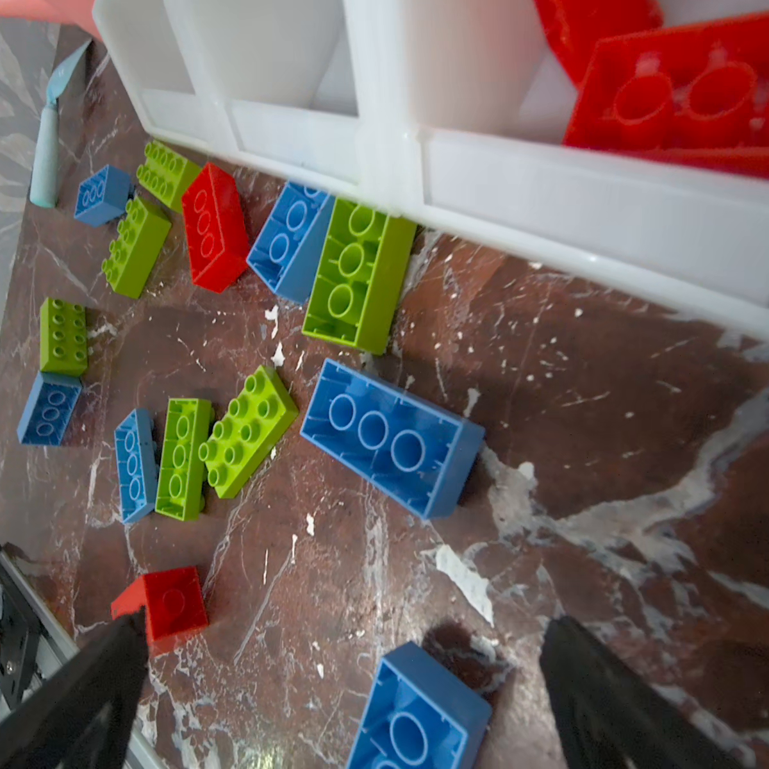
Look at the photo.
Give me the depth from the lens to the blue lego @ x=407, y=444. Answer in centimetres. Somewhere near 15.1 cm.
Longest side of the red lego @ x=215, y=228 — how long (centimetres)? My estimate is 7.3 cm.
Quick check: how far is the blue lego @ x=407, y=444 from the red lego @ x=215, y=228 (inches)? It's about 6.8 in.
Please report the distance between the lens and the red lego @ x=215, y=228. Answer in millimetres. Close to 249 mm.
